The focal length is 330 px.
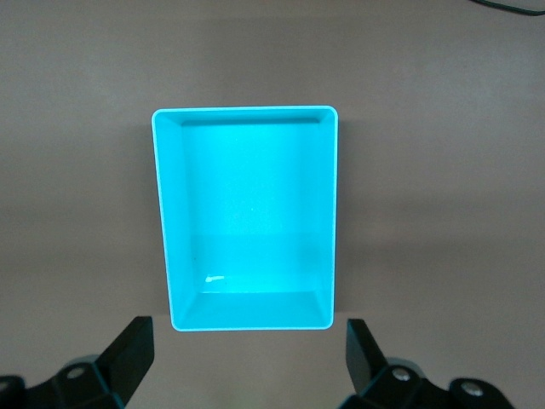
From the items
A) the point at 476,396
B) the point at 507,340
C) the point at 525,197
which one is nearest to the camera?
the point at 476,396

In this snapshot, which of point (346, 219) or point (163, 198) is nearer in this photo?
point (163, 198)

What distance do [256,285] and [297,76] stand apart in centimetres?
34.7

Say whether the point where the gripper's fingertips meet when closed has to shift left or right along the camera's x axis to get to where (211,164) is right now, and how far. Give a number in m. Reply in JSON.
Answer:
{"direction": "left", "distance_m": 0.089}

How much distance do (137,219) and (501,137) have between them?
0.601 meters

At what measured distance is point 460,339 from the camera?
587mm

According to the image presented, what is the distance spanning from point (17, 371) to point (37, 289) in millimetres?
170

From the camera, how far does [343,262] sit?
0.559 metres

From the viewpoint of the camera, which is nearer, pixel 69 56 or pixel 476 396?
pixel 476 396

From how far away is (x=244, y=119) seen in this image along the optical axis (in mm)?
475

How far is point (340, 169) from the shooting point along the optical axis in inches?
20.74

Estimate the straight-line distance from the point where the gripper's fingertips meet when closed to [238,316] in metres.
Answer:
0.367

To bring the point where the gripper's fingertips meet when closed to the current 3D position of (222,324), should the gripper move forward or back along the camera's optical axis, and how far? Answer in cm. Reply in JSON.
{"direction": "forward", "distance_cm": 33.1}

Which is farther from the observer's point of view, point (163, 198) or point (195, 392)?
point (195, 392)

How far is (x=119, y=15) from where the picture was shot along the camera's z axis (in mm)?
481

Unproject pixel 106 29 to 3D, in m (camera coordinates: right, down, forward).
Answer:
(-0.251, -0.262, 0.485)

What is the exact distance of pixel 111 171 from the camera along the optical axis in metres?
0.530

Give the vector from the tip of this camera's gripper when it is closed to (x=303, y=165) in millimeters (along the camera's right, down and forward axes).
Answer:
(57, -123, 360)

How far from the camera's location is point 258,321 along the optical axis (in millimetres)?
497

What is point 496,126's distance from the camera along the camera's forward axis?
513 mm

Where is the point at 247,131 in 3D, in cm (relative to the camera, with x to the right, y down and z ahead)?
(-4.2, -11.5, 51.3)

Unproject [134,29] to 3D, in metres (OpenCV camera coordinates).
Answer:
(-0.209, -0.262, 0.485)

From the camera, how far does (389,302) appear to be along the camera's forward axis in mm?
573

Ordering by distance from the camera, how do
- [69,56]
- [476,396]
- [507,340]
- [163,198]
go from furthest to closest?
[507,340] → [69,56] → [163,198] → [476,396]

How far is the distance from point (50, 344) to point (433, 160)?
2.422ft

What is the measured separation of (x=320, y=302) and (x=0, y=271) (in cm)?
54.9

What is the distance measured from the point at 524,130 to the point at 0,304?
0.926 m
